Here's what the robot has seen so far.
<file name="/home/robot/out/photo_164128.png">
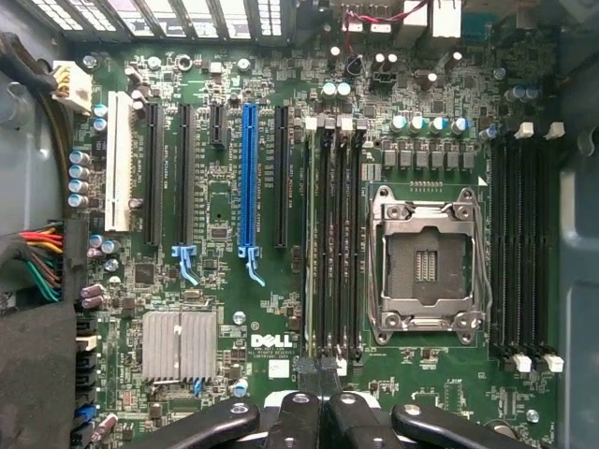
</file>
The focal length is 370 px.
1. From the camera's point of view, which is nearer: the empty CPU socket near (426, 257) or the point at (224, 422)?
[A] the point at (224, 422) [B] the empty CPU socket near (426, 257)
A
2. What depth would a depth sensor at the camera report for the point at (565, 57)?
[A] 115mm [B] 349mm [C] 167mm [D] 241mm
D
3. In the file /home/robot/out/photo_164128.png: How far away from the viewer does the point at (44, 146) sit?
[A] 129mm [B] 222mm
B
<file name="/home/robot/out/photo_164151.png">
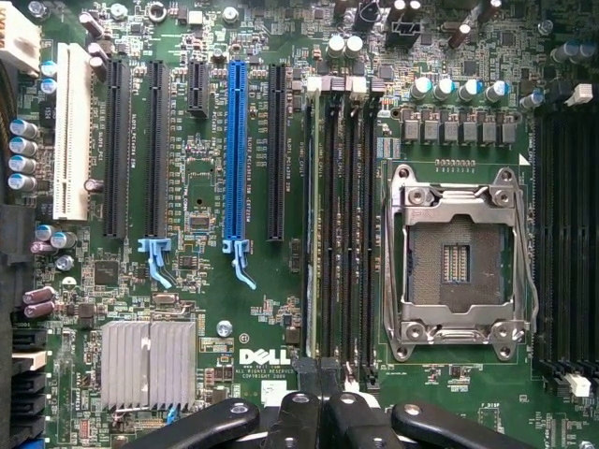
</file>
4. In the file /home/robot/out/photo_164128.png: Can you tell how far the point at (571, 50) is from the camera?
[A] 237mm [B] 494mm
A
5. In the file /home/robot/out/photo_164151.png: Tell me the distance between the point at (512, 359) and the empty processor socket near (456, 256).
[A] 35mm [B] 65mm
B
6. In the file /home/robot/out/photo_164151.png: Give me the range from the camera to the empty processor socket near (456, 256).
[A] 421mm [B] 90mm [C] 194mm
C
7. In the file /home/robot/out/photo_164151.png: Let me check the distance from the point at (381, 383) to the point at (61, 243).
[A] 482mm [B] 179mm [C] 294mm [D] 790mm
B
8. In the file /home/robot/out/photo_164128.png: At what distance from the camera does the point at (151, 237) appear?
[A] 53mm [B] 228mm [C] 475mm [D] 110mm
B
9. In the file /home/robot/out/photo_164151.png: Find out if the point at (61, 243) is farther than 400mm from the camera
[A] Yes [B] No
B
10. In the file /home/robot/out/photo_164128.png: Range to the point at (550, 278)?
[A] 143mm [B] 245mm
B
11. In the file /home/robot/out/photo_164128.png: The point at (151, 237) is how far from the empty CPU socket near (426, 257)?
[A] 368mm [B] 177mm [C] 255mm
B
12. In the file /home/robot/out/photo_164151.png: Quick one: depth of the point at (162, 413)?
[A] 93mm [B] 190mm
B
